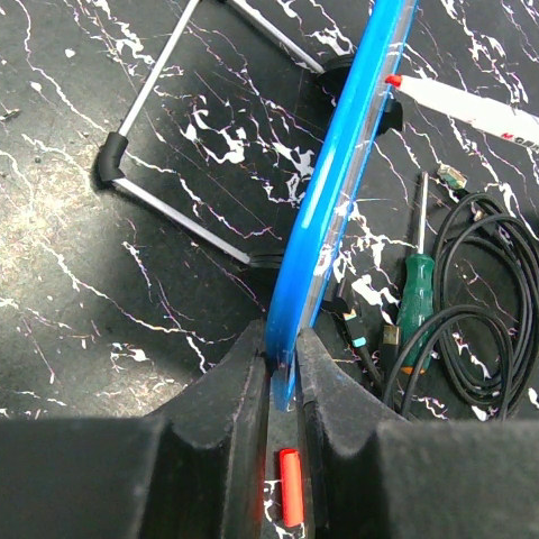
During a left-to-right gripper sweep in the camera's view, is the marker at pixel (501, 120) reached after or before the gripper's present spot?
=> After
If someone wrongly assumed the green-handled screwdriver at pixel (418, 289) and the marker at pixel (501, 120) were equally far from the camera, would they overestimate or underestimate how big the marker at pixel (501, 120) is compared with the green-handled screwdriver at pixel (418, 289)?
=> Overestimate
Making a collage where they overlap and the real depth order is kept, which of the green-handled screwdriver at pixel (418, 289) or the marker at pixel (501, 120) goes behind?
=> The green-handled screwdriver
